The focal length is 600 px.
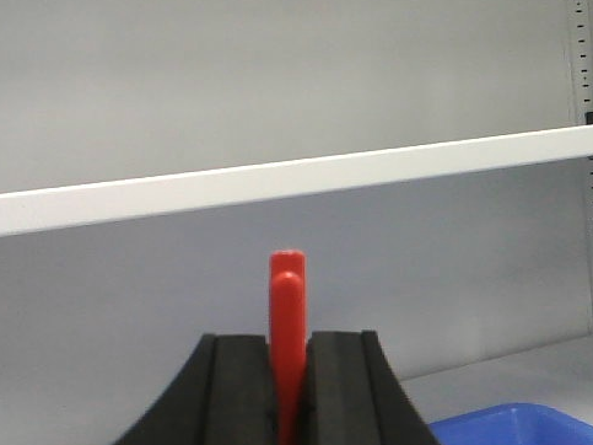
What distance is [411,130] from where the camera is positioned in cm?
74.0

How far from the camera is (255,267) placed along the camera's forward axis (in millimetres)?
681

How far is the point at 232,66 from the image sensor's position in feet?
2.188

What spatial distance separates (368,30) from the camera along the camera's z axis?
2.348 ft

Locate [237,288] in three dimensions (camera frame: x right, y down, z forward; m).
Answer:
(-0.066, 0.074, 0.675)

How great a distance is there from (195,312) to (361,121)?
0.294 metres

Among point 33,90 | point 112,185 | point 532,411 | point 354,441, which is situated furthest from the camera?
point 33,90

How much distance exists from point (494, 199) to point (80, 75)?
0.515 meters

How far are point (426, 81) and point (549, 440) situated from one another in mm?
423

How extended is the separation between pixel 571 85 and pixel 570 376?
0.375 m

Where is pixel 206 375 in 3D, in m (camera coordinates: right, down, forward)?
(-0.014, 0.025, 0.097)

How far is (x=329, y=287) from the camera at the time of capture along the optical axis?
2.333 ft

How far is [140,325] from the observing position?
0.642 meters

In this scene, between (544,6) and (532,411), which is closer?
(532,411)

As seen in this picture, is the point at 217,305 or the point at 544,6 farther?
the point at 544,6

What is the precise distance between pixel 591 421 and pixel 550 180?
33.3 cm

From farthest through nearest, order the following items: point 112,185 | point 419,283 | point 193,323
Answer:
point 419,283 → point 193,323 → point 112,185

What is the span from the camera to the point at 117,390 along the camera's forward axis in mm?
637

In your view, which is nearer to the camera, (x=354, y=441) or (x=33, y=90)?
(x=354, y=441)

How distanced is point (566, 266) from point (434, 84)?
12.07 inches

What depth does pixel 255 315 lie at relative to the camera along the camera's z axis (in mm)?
683

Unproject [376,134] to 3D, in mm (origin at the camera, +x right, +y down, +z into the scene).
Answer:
(95, -105, 725)

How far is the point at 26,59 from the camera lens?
0.602 meters
